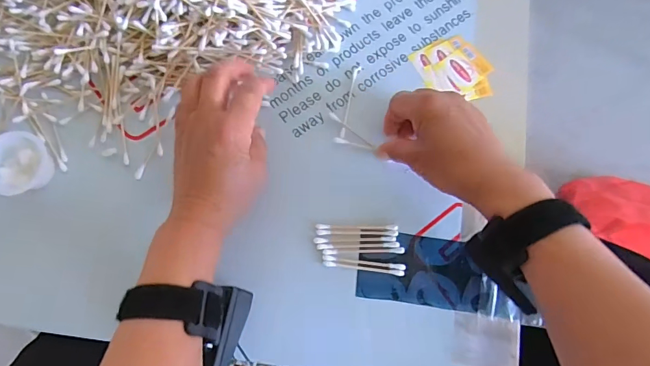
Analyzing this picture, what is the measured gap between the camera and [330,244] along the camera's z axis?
364mm

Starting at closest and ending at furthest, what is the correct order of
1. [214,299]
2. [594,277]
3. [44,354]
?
[594,277]
[214,299]
[44,354]

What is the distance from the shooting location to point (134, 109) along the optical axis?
1.256ft

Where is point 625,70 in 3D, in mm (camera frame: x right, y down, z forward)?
(802, -301, 1078)

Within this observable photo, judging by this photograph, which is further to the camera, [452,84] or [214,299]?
[452,84]

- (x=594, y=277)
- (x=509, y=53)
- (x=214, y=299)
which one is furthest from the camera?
(x=509, y=53)

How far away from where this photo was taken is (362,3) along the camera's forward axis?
41.5 centimetres

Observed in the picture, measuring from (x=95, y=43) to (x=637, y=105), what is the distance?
4.068 feet

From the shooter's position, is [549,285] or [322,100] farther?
[322,100]

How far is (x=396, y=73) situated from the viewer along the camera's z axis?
402mm

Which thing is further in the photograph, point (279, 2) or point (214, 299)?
point (279, 2)

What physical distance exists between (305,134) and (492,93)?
0.190 metres

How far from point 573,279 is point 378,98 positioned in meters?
0.229

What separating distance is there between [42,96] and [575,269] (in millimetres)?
457

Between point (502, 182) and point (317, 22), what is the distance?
0.742ft

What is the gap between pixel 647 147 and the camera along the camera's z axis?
1.040m

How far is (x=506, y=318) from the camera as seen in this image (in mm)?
355

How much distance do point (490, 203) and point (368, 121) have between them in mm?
149

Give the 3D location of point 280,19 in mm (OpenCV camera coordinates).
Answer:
(-41, -153, 378)

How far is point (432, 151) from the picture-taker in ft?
1.010

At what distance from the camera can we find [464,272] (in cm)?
36.4

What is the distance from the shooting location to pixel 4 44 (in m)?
0.376

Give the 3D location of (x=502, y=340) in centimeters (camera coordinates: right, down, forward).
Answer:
(15.5, 13.7, 35.5)
